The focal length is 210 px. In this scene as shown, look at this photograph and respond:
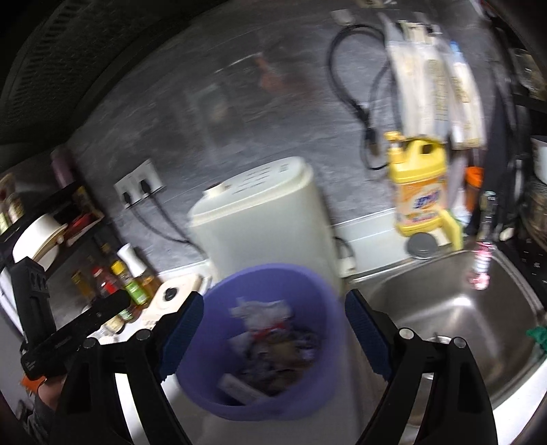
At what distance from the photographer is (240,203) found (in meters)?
0.259

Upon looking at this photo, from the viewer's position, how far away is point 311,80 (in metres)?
0.343

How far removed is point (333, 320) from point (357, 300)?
8.3 cm

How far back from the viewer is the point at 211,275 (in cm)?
61.0

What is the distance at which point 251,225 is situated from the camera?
0.871 feet

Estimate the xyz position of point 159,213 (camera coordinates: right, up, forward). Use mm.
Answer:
(-325, 60, 537)

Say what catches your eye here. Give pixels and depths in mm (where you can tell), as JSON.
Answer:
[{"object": "steel sink", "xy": [444, 318]}, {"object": "yellow detergent jug", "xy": [421, 195], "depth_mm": 363}, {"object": "bin", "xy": [267, 339], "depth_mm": 260}]

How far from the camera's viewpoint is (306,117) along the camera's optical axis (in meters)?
0.389

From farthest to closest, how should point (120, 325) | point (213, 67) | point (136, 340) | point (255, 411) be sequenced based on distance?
point (120, 325) → point (213, 67) → point (255, 411) → point (136, 340)

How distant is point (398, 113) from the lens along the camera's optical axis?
1.093 ft

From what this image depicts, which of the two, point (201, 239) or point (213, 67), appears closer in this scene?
point (201, 239)

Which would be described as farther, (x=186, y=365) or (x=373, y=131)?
(x=373, y=131)

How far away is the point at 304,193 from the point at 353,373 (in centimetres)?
27.0

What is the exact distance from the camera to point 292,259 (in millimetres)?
289

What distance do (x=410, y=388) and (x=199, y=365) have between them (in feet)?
0.823

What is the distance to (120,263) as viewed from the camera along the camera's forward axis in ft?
1.761

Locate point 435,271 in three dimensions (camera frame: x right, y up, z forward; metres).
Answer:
(0.353, -0.081, 0.350)

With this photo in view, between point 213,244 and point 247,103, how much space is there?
307 mm
